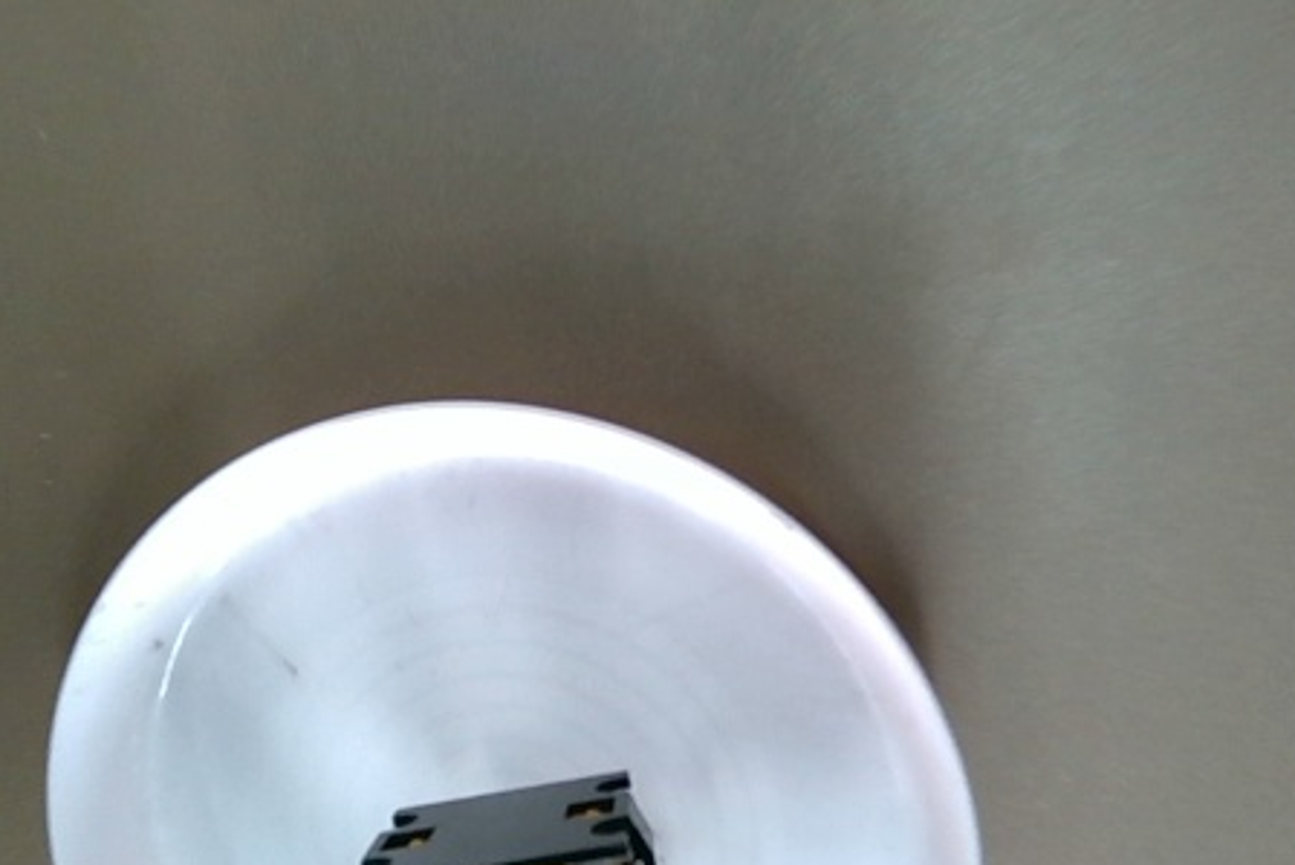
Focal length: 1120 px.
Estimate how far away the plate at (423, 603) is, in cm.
21.8
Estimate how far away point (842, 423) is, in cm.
20.1
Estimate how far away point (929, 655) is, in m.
0.210
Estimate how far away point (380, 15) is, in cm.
19.4
